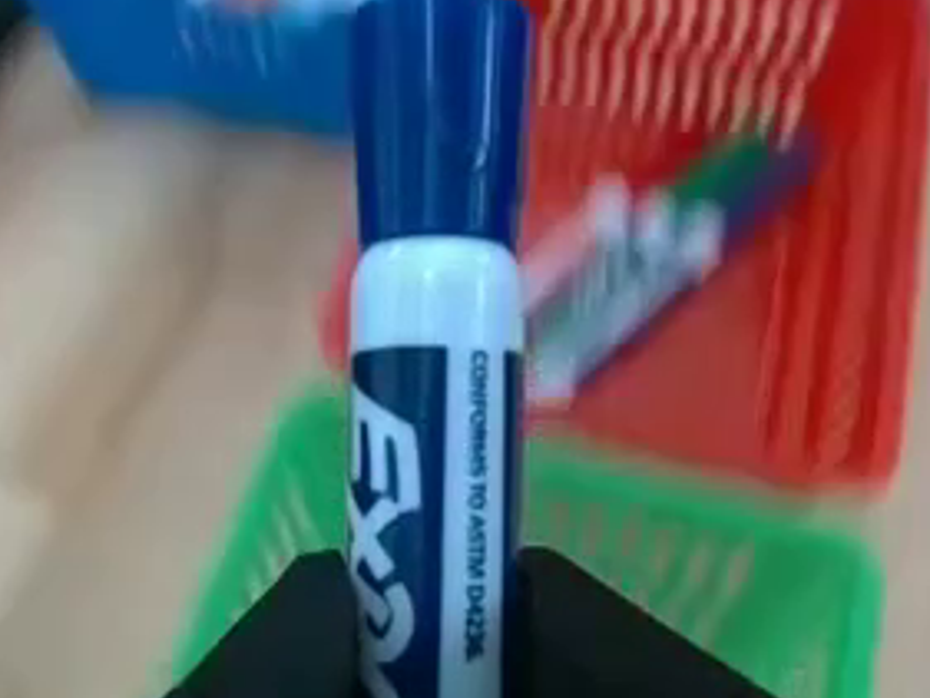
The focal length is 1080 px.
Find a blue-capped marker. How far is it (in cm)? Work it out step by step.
Location: (431, 312)
Edges: (350, 480), (518, 483)
Apparent size = sqrt((518 - 350)^2 + (483 - 480)^2) = 168 px
True size ≈ 1.4 cm
Depth = focal length * true size / apparent size = 1080 * 1.4 / 168 = 9.0 cm
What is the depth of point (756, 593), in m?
0.207
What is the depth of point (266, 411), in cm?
27.8
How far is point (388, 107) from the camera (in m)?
0.093
